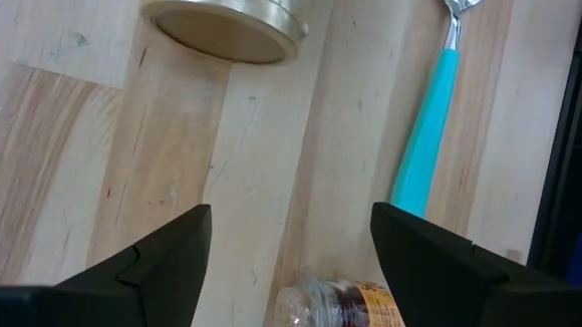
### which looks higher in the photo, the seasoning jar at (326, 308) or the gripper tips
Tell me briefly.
The gripper tips are higher in the photo.

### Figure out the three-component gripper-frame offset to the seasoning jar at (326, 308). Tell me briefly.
I'd say 0.7 inches right, 2.1 inches down and 0.6 inches forward.

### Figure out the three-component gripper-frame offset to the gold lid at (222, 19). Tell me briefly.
I'd say 1.0 inches left, 2.5 inches up and 1.4 inches forward.

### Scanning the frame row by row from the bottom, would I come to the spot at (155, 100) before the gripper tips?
No.

